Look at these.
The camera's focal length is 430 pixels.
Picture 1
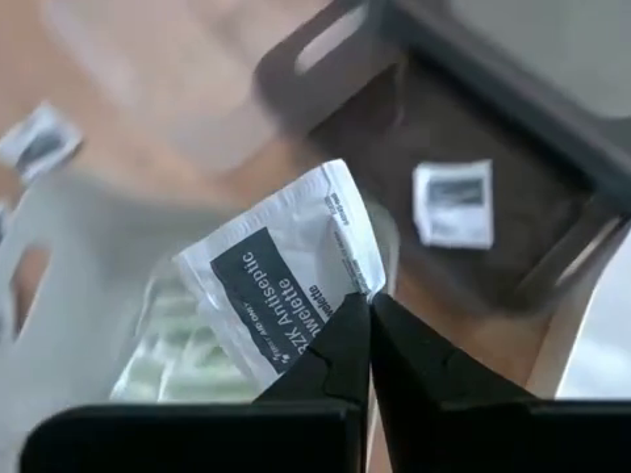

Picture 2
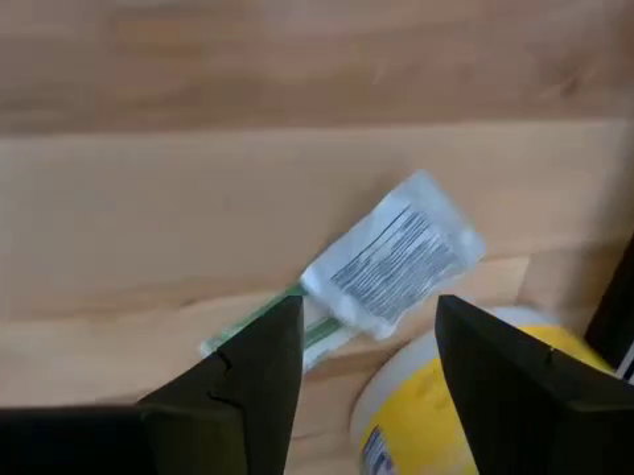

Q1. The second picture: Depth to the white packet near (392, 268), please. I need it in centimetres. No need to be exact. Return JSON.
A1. {"estimate_cm": 15}

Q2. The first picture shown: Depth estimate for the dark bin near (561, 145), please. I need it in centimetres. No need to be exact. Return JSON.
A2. {"estimate_cm": 26}

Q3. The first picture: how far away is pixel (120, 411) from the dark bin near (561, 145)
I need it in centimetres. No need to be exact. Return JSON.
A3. {"estimate_cm": 29}

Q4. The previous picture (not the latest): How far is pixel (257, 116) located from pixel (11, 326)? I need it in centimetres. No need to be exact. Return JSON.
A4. {"estimate_cm": 22}

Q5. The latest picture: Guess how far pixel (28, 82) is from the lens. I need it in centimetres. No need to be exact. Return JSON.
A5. {"estimate_cm": 9}

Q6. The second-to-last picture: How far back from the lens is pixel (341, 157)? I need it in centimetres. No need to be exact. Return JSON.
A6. {"estimate_cm": 30}

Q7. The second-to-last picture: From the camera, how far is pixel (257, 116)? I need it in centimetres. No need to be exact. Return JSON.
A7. {"estimate_cm": 32}

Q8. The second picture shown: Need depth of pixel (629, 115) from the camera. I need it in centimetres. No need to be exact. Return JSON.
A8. {"estimate_cm": 14}

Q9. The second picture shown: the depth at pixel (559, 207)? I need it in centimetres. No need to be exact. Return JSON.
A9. {"estimate_cm": 15}

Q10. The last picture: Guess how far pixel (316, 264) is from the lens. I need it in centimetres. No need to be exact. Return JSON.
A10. {"estimate_cm": 14}

